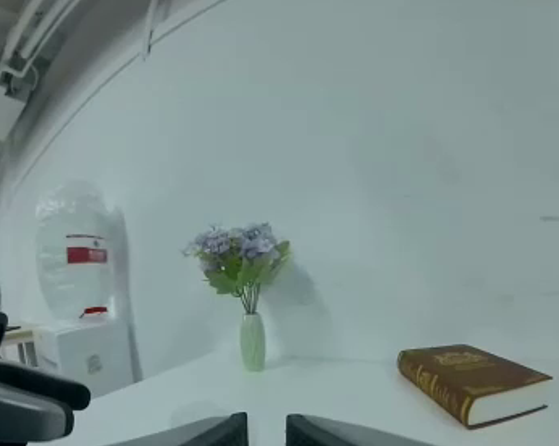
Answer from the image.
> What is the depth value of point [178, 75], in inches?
38.1
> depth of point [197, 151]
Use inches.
32.1
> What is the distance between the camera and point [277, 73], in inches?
29.9
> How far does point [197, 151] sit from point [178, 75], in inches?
17.5
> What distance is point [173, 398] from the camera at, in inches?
12.7
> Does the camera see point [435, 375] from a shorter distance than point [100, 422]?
No
